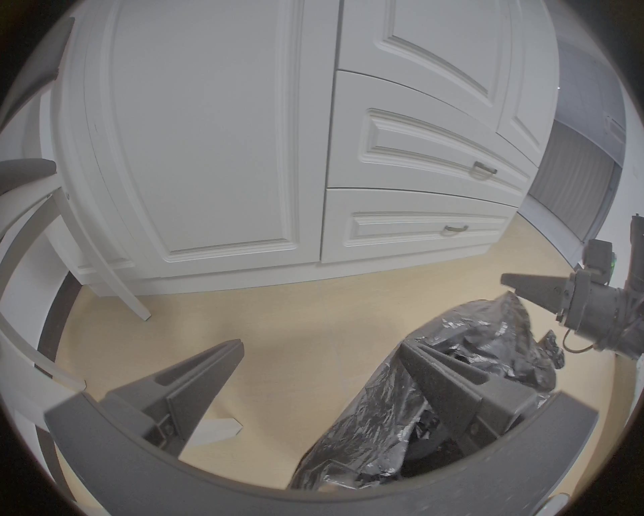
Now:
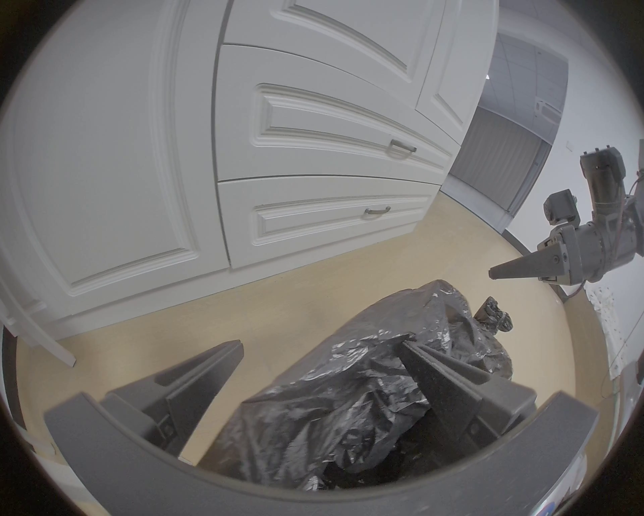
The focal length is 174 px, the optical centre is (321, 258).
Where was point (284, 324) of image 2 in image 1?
[357, 321]
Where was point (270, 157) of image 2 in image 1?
[372, 172]
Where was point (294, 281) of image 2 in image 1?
[370, 284]
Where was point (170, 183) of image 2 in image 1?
[287, 183]
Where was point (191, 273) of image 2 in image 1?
[285, 261]
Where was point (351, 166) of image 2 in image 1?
[438, 185]
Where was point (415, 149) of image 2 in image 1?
[495, 171]
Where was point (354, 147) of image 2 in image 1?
[442, 167]
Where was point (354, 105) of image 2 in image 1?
[444, 129]
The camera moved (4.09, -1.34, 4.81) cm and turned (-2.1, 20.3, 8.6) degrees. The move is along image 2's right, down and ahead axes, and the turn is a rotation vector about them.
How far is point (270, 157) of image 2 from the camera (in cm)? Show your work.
In image 1: (372, 172)
Lens distortion: too large to triangulate
Depth by eye ≈ 23.3 cm
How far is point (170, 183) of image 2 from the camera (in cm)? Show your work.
In image 1: (287, 183)
Lens distortion: too large to triangulate
Depth by eye ≈ 17.4 cm
